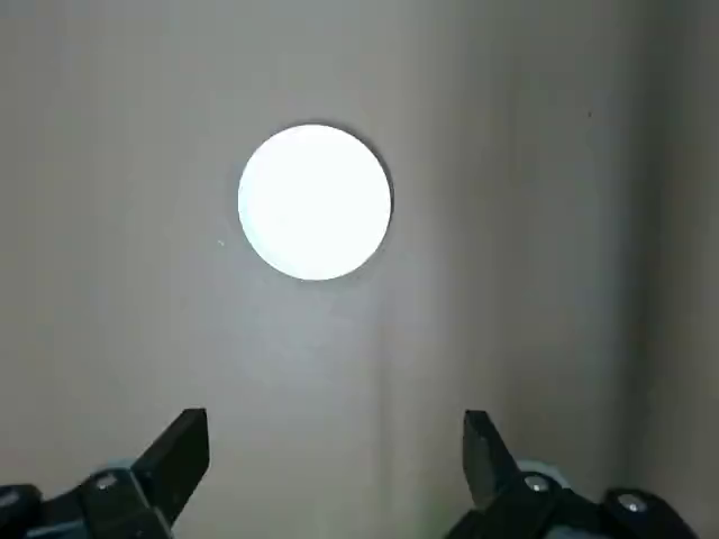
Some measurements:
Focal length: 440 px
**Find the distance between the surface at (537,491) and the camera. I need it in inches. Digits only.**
3.6

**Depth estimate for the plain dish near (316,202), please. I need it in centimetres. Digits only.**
53.4

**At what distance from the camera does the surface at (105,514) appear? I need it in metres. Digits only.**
0.084

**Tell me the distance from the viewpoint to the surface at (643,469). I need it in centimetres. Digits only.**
58.5

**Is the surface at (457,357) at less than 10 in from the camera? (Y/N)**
N

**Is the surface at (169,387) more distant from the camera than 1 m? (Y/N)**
N

